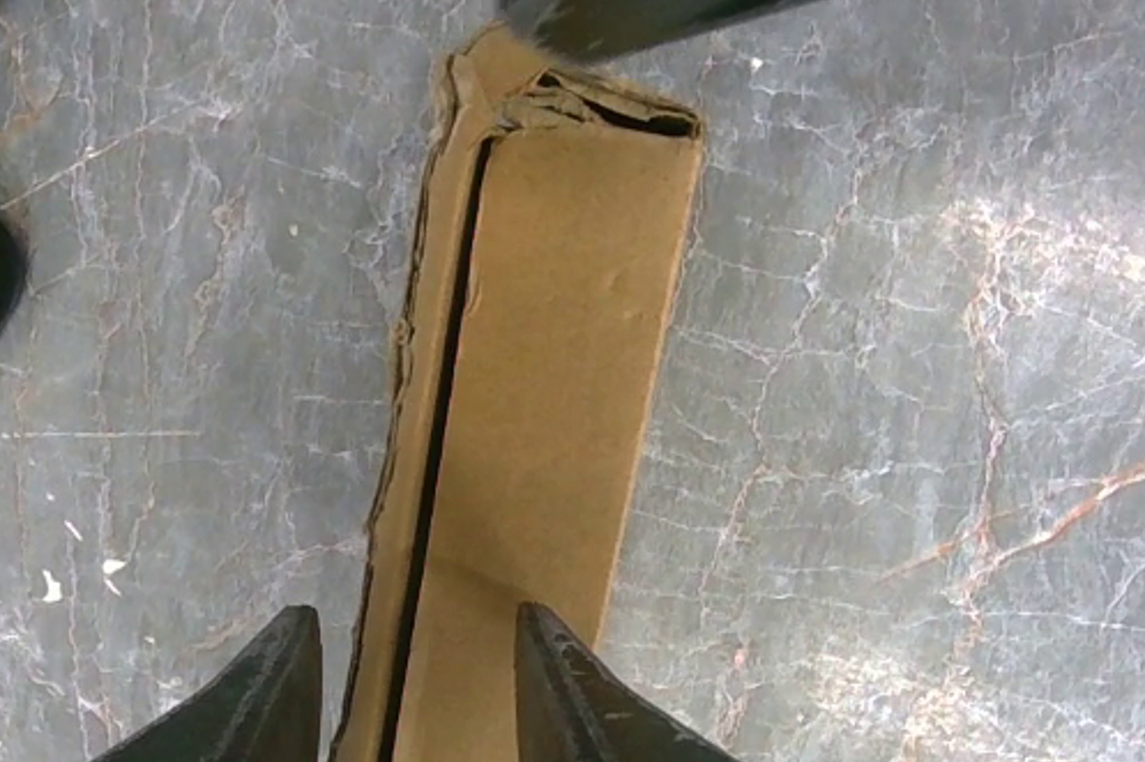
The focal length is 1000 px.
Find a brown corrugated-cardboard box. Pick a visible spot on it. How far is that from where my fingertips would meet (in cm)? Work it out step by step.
Where the fingertips would meet: at (414, 625), depth ~ 14.9 cm
Brown corrugated-cardboard box: at (565, 153), depth ~ 13.7 cm
Forward = object depth - fingertip depth = 13.7 - 14.9 = -1.2 cm
Right of the fingertips ~ 2.1 cm
Down from the fingertips ~ -6.6 cm
Straight-line distance = sqrt(forward**2 + right**2 + down**2) = sqrt((-1.2)**2 + 2.1**2 + (-6.6)**2) = 7.0 cm
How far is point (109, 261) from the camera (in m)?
0.300
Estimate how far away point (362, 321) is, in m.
0.283
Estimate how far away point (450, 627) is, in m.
0.153
